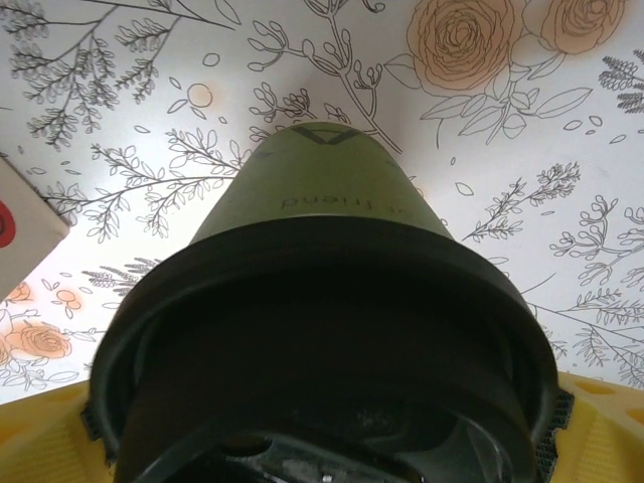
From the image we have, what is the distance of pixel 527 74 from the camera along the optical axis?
0.144 meters

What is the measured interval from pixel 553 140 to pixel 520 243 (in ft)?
0.166

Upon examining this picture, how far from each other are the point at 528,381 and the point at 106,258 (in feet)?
0.604

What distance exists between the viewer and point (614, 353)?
23.3 centimetres

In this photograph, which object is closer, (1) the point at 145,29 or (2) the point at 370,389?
(2) the point at 370,389

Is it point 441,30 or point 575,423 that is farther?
point 441,30

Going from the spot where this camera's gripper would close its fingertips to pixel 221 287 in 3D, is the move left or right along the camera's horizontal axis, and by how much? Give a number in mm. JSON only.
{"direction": "left", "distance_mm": 18}

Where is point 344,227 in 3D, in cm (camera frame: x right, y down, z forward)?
(0.3, -0.2, 6.3)

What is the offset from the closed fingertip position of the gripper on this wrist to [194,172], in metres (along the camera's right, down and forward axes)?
(-0.056, -0.064, 0.071)

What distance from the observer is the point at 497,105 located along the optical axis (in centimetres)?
15.1

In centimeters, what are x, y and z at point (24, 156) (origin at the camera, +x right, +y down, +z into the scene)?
(-12.3, -3.5, 15.8)

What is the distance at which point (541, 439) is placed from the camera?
3.23 inches

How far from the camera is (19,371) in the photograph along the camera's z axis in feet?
0.765

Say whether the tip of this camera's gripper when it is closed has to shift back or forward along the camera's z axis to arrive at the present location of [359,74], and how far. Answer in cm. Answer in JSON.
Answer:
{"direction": "forward", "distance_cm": 5.0}

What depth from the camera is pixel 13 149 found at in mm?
157

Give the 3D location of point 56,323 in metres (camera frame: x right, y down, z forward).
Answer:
(-0.146, 0.045, 0.211)

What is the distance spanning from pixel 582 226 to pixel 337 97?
0.425ft

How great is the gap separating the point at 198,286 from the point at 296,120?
0.348 feet

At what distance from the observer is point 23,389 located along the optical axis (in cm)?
24.3

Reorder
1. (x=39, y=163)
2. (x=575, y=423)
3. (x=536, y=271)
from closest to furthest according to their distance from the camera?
(x=575, y=423), (x=39, y=163), (x=536, y=271)

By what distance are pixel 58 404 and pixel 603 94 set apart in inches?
7.68

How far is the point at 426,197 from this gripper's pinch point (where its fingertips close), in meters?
0.105

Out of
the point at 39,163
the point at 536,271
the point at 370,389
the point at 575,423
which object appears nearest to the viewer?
the point at 370,389

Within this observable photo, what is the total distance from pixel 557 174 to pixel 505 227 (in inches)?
1.23

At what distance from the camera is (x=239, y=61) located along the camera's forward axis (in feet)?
0.461

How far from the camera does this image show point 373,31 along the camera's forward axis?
0.445 ft

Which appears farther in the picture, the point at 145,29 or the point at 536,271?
the point at 536,271
